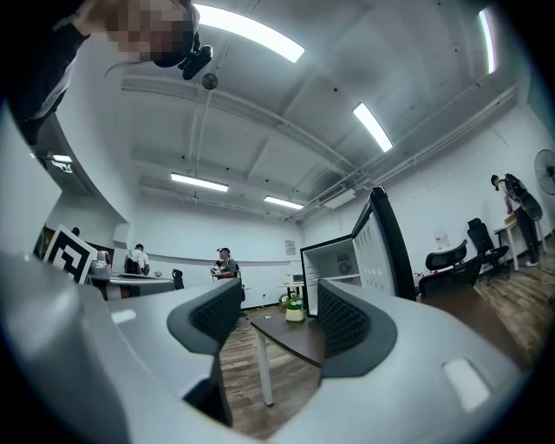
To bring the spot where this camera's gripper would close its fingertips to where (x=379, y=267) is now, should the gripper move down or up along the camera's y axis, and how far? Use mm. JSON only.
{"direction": "down", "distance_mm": 95}

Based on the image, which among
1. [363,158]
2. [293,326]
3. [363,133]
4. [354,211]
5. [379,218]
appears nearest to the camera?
[379,218]

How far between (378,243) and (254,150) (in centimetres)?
285.8

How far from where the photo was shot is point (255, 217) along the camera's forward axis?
173.50 inches

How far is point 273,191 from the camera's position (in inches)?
140.00

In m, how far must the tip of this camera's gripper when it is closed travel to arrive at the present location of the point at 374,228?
0.30

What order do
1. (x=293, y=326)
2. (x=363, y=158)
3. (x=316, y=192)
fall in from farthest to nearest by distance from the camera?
(x=316, y=192)
(x=363, y=158)
(x=293, y=326)

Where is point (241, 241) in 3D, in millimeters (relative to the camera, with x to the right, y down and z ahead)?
(-1082, 756, 3886)

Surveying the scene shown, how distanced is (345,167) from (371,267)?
343.8 centimetres

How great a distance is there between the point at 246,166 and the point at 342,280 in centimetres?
297.8

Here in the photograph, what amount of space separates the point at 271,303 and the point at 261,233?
7.481 ft

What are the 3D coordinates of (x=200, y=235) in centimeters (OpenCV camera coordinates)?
(-212.0, 52.2, 333.8)

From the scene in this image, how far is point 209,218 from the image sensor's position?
3.60m

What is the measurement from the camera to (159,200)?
9.754 ft

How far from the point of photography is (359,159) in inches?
116.68

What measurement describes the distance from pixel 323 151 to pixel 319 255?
104.97 inches

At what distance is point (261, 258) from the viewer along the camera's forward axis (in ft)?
13.20

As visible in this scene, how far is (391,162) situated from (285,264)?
14.167ft

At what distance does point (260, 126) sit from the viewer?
1.98 meters

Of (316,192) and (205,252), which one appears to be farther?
(316,192)

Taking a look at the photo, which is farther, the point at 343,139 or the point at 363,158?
the point at 363,158

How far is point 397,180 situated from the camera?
8.112 ft

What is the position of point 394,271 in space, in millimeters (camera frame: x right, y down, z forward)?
(242, 114, 206)

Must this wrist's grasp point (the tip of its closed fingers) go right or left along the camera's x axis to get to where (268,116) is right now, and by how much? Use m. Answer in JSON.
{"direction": "left", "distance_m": 0.144}

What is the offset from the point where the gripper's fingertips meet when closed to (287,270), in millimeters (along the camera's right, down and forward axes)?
(369, 1799, 4243)

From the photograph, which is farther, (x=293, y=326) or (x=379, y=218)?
(x=293, y=326)

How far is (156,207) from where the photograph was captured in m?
2.89
